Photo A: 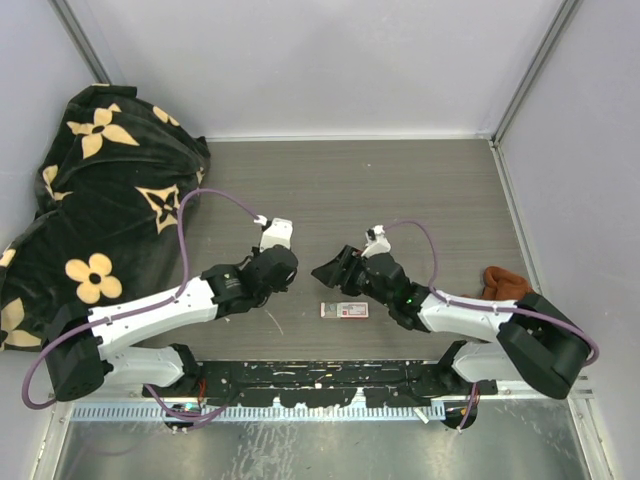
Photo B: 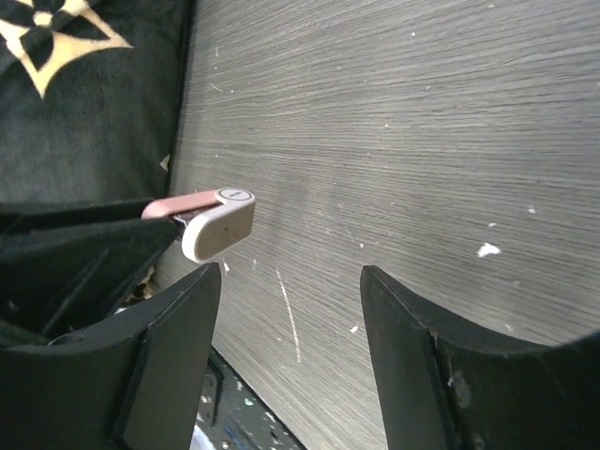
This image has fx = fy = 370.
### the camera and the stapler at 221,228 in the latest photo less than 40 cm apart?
yes

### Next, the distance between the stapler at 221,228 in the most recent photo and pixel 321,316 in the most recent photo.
It's about 11.5 cm.

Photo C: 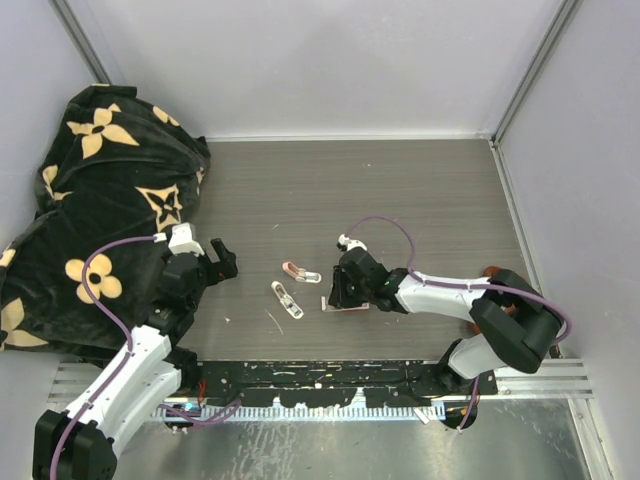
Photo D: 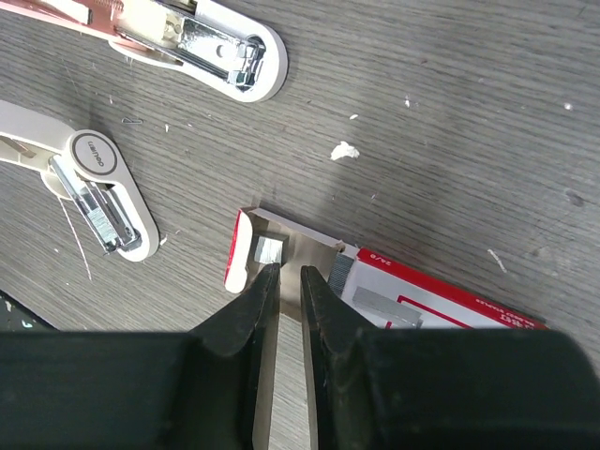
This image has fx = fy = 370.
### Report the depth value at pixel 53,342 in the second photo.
Maybe 7.3 cm.

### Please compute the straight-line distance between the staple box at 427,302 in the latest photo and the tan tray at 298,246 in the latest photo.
About 5.4 cm apart.

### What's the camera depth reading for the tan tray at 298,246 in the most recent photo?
Roughly 15.1 cm.

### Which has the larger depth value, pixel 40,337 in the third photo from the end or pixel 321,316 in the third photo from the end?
Pixel 321,316 in the third photo from the end is farther.

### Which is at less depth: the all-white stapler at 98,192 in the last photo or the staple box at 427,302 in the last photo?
The staple box, it seems.

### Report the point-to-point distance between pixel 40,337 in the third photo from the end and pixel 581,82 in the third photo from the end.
Looks like 25.8 cm.

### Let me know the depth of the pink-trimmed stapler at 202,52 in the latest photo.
Close to 13.4 cm.

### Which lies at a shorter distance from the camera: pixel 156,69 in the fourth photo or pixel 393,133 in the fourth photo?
It looks like pixel 393,133 in the fourth photo is nearer.

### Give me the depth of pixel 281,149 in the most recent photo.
Roughly 14.5 cm.

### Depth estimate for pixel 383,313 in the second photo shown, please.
Maybe 11.5 cm.

